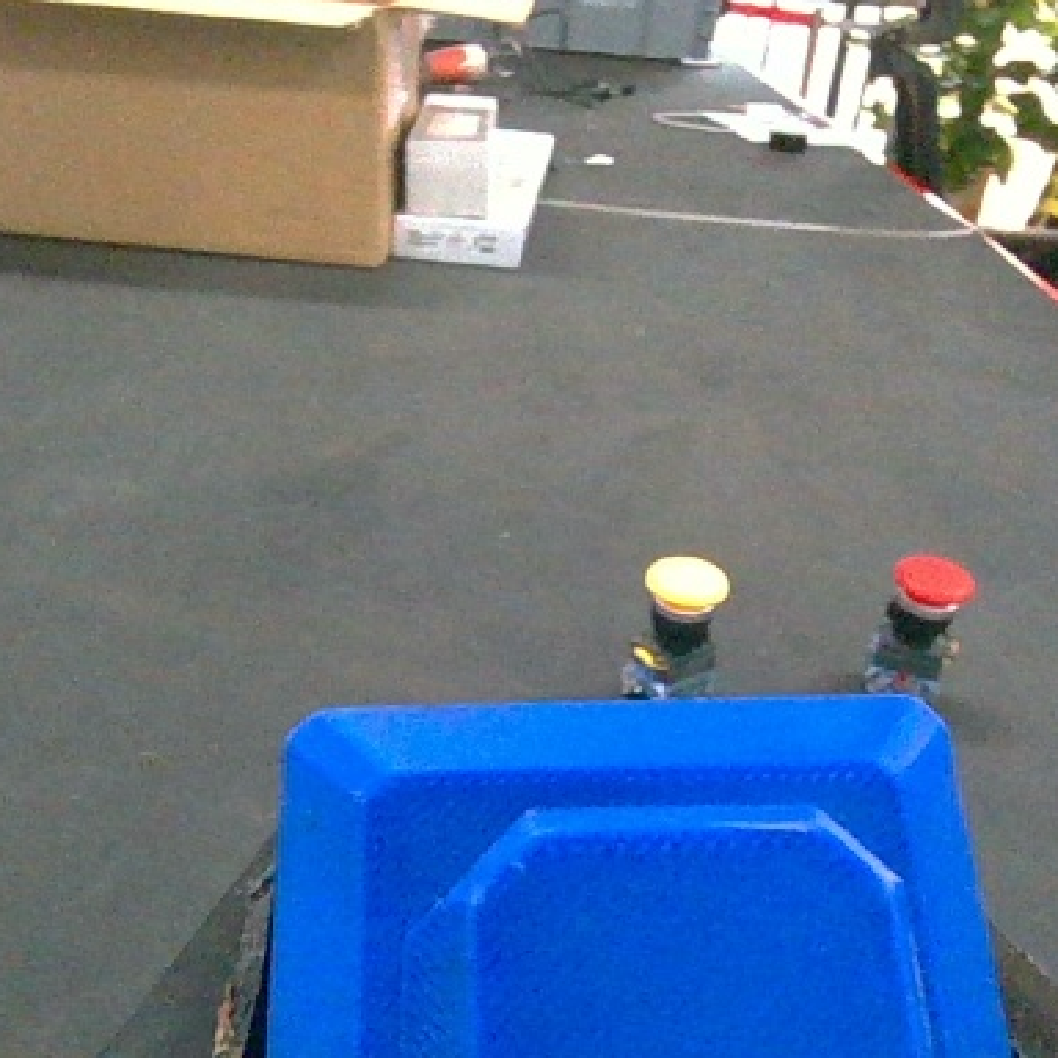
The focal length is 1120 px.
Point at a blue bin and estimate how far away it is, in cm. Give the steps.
Position in the image: (632, 973)
Edge pixels: (274, 973), (993, 973)
Span in the image = 993 - 274 = 719 px
True span ≈ 4.5 cm
Depth = focal length · true span / span in the image = 1120 · 4.5 / 719 = 7.0 cm
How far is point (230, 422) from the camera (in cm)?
84.0
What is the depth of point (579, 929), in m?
0.066
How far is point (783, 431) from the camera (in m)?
0.906
